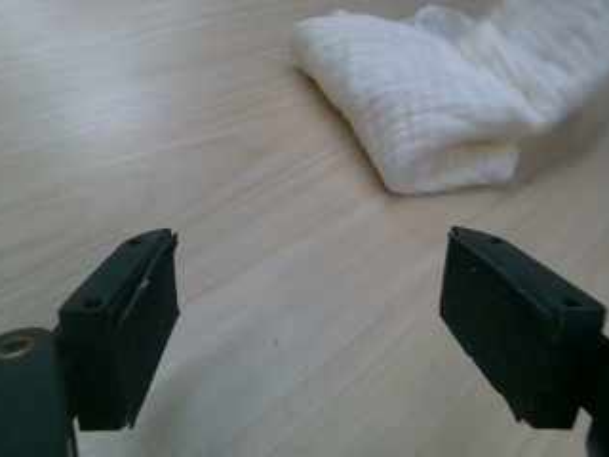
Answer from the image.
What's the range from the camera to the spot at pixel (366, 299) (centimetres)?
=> In this image, the depth of the spot at pixel (366, 299) is roughly 16.6 cm.
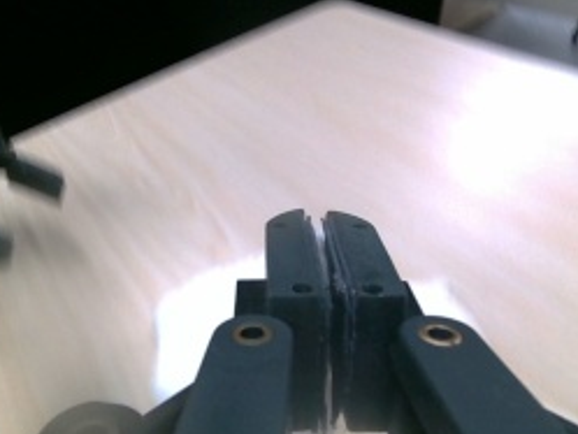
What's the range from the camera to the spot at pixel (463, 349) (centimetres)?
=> In this image, the depth of the spot at pixel (463, 349) is roughly 6.6 cm.
